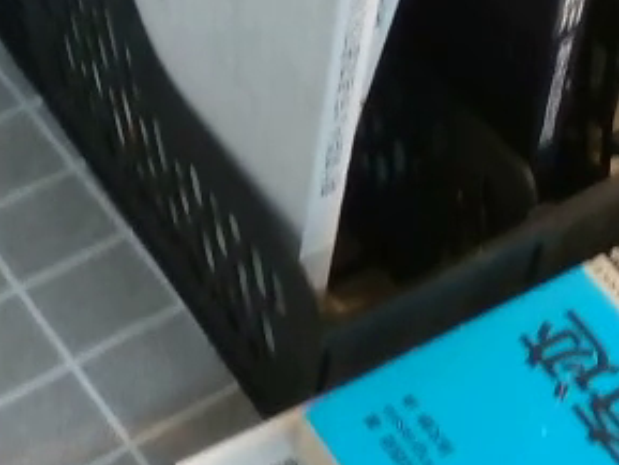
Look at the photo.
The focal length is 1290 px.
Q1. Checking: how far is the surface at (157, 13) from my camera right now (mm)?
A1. approximately 403 millimetres

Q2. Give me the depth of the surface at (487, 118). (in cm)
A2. approximately 45.9 centimetres

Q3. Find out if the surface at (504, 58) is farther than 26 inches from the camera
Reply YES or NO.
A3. NO

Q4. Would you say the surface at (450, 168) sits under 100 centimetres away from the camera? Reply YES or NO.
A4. YES

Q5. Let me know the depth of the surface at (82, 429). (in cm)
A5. approximately 45.9 centimetres

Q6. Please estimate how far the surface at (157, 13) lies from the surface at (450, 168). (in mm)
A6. approximately 115 millimetres

